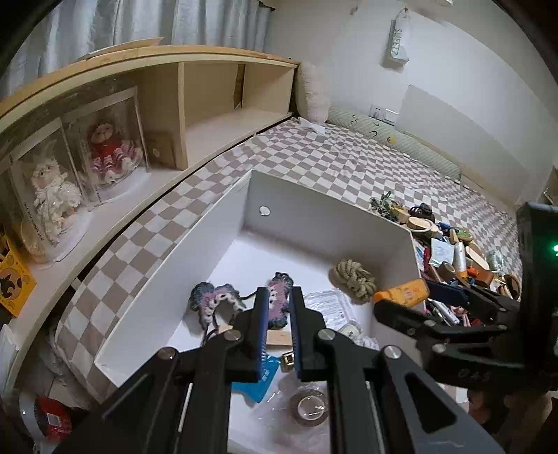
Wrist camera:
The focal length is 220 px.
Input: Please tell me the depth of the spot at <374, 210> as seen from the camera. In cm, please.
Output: Relative to the camera, the spot at <374, 210> sits at a depth of 53.5 cm.
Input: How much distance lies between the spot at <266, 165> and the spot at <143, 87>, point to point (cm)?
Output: Between the spot at <266, 165> and the spot at <143, 87>, the distance is 38.2 cm.
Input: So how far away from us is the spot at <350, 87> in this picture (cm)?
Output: The camera is separated from the spot at <350, 87> by 96.0 cm.
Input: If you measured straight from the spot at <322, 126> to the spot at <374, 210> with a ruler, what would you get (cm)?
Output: The Euclidean distance from the spot at <322, 126> to the spot at <374, 210> measures 56.7 cm.
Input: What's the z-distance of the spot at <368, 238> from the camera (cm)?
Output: The range from the camera to the spot at <368, 238> is 31.1 cm.
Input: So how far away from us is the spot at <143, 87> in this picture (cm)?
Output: The camera's distance to the spot at <143, 87> comes out to 29.6 cm.
